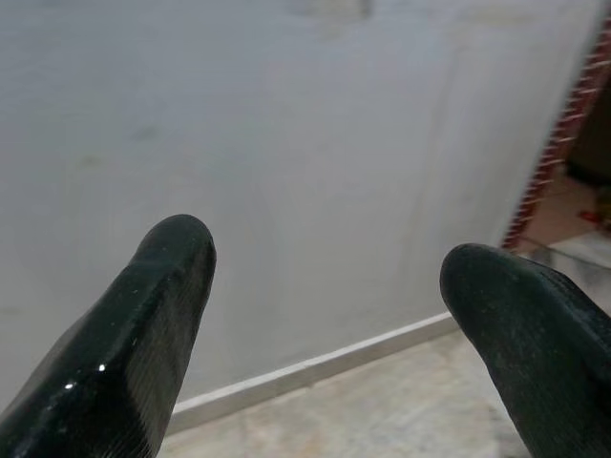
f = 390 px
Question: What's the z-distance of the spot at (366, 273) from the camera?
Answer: roughly 79.9 cm

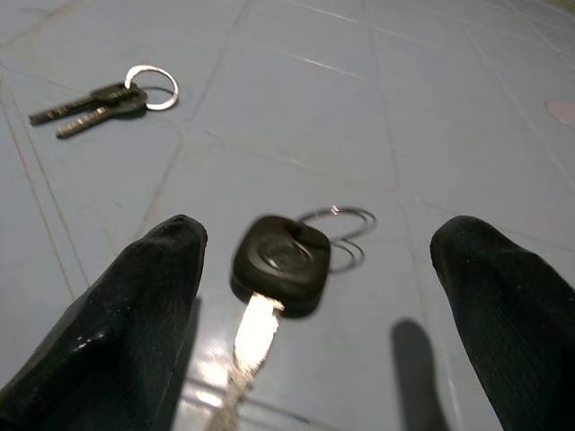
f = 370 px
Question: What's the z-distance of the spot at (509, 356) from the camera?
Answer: roughly 6.8 cm

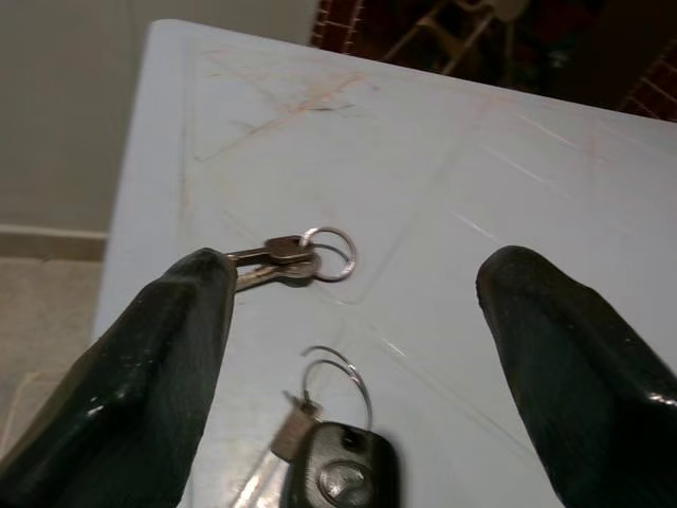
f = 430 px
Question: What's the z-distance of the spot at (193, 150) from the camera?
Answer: roughly 23.6 cm

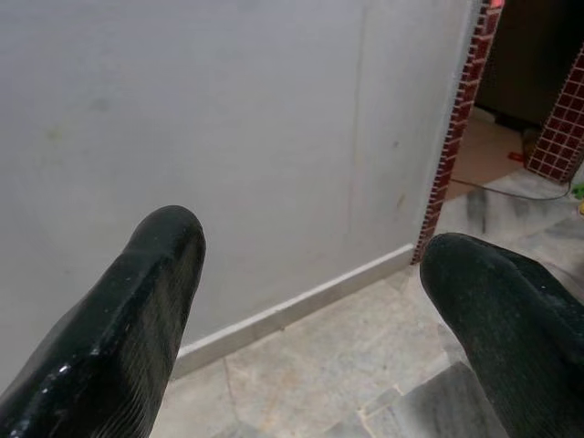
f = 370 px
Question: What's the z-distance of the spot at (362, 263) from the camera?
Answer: roughly 107.0 cm

